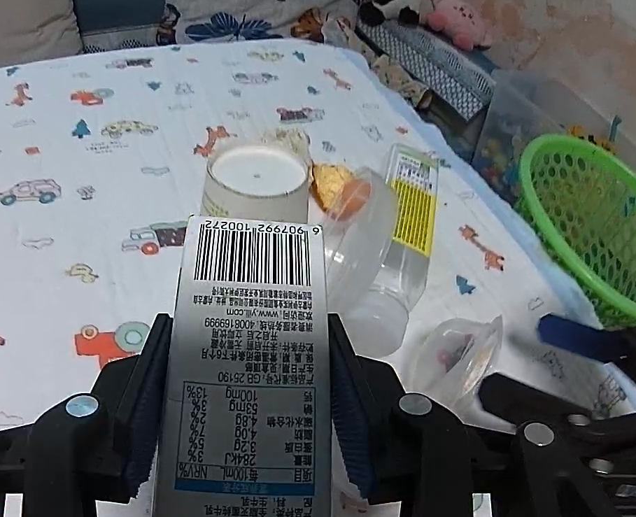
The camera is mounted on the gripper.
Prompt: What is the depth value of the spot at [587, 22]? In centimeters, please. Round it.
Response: 85 centimeters.

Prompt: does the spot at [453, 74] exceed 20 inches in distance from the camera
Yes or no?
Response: yes

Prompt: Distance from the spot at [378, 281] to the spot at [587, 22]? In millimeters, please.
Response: It's about 1107 millimeters.

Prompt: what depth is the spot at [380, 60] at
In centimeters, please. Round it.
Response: Approximately 110 centimeters.

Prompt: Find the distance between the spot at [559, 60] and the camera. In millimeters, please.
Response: It's roughly 965 millimeters from the lens.

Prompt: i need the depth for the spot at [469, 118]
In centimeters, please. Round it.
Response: That's 102 centimeters.

